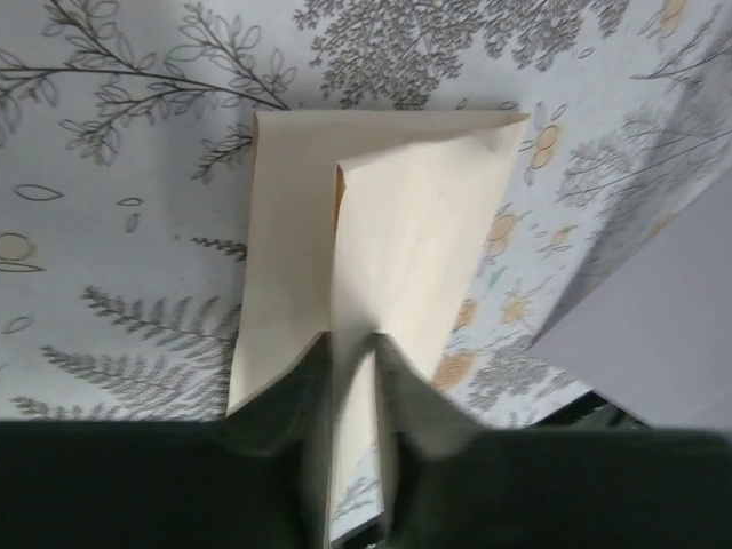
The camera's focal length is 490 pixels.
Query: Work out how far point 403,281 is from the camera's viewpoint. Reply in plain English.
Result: Roughly 6.0 in.
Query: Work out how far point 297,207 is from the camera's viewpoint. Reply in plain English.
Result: Roughly 5.2 in.
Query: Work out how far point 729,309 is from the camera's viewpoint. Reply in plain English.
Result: Roughly 9.2 in.
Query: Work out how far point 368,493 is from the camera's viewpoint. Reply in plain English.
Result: Roughly 10.8 in.
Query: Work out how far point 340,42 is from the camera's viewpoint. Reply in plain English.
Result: Roughly 4.6 in.
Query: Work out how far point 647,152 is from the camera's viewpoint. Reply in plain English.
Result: Roughly 8.5 in.
